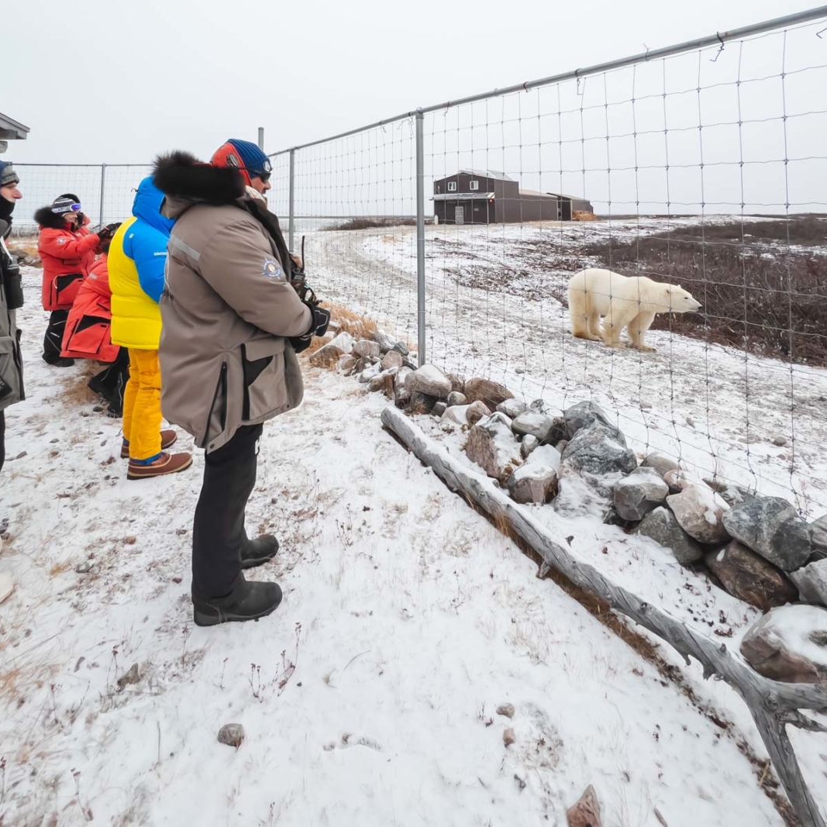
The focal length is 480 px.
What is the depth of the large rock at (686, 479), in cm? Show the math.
Opposite edges: (670, 492), (713, 489)
Real size ≈ 24.4 cm
Size in the image = √((713 − 670)² + (492 − 489)²) = 43 px
Depth = focal length × real size / size in the image = 480 × 24.4 / 43 = 272.4 cm
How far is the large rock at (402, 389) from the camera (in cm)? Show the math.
Opposite edges: (405, 366), (400, 408)
Real size ≈ 37.0 cm
Size in the image = √((405 − 400)² + (408 − 366)²) = 42 px
Depth = focal length × real size / size in the image = 480 × 37.0 / 42 = 422.9 cm
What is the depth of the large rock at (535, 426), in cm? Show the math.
Opposite edges: (511, 422), (551, 437)
Real size ≈ 29.6 cm
Size in the image = √((551 − 511)² + (437 − 422)²) = 43 px
Depth = focal length × real size / size in the image = 480 × 29.6 / 43 = 330.4 cm
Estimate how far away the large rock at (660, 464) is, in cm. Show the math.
Opposite edges: (648, 454), (678, 471)
Real size ≈ 21.3 cm
Size in the image = √((678 − 648)² + (471 − 454)²) = 34 px
Depth = focal length × real size / size in the image = 480 × 21.3 / 34 = 300.7 cm
